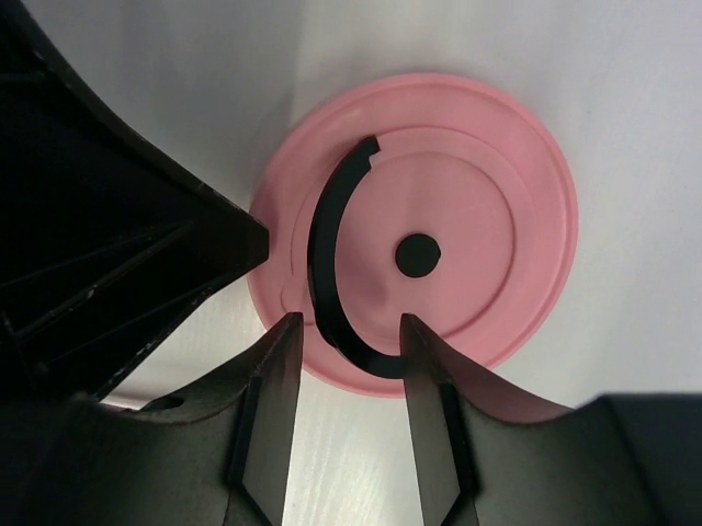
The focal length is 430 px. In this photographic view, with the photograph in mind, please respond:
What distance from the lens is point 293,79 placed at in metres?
0.145

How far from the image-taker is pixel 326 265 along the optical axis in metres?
0.144

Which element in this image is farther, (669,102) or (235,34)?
(669,102)

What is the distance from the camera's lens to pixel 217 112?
0.479ft

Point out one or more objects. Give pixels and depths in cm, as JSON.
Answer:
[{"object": "black handle", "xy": [321, 252], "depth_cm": 14.3}]

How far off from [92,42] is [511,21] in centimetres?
13.9

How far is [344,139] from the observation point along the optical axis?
142 mm

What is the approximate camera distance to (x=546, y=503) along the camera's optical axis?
0.147 ft

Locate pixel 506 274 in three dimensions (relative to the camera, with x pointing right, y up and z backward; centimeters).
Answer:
(6.0, -0.3, -16.9)

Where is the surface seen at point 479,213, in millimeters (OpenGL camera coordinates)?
(46, 20, -160)

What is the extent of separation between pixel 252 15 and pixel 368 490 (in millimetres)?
215

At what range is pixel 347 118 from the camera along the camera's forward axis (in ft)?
0.458

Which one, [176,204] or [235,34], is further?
[235,34]

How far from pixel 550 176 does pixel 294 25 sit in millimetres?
104

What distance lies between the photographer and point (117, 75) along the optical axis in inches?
5.42

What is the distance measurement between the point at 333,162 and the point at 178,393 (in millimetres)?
91

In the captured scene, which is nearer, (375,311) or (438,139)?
(438,139)

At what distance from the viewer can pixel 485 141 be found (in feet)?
0.489
